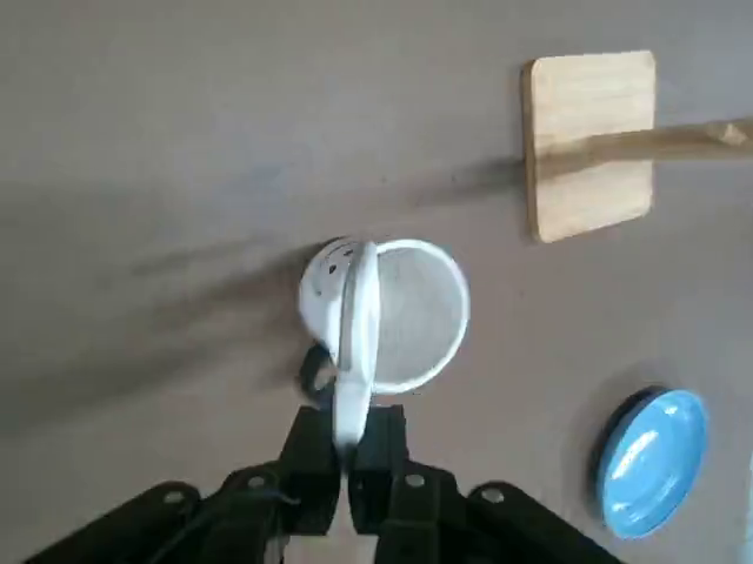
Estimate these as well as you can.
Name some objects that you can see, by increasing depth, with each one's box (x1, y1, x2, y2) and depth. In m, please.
wooden stick: [539, 118, 753, 179]; 0.316 m
wooden cutting board: [522, 51, 655, 242]; 0.401 m
blue bowl: [598, 390, 708, 538]; 0.583 m

